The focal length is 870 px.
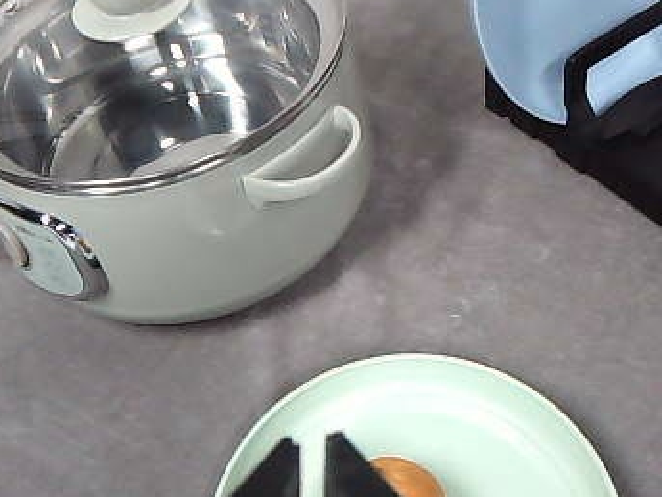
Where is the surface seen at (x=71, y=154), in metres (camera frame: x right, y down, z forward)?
(-0.175, -0.063, 0.582)

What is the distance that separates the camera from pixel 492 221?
22.24 inches

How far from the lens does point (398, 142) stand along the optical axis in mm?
624

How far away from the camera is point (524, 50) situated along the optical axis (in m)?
0.565

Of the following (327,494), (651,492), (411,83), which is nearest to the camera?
(327,494)

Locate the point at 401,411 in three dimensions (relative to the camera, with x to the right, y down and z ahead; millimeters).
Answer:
(39, 89, 473)

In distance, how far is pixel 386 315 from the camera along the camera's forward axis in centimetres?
52.8

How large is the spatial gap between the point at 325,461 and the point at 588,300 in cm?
42.8

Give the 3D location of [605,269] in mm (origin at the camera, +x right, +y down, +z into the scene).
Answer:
(166, 13, 529)

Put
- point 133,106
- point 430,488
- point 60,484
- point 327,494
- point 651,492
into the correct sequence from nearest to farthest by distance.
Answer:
point 327,494 < point 430,488 < point 651,492 < point 60,484 < point 133,106

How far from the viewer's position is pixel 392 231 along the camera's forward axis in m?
0.572

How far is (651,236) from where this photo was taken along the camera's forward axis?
0.540 m

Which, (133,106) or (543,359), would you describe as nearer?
(543,359)

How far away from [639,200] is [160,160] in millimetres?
322

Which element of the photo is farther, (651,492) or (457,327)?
(457,327)

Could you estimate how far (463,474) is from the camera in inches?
17.66

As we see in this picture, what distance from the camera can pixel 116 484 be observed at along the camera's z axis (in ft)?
1.570

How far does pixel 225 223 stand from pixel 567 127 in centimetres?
25.0

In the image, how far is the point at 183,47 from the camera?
596 mm

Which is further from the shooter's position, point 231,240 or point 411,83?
point 411,83

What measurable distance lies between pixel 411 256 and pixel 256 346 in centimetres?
11.5

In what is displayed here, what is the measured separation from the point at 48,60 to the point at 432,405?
0.334 meters
